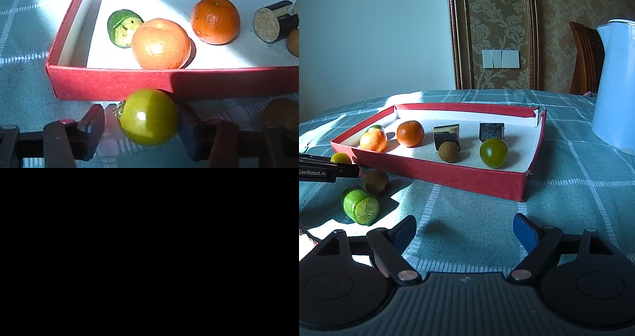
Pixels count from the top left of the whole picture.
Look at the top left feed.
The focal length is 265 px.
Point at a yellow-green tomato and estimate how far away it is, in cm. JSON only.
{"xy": [149, 122], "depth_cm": 13.7}
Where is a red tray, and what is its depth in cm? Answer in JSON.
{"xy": [220, 84], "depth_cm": 16.5}
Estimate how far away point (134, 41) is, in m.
0.190
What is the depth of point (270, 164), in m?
0.069
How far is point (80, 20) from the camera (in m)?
0.251
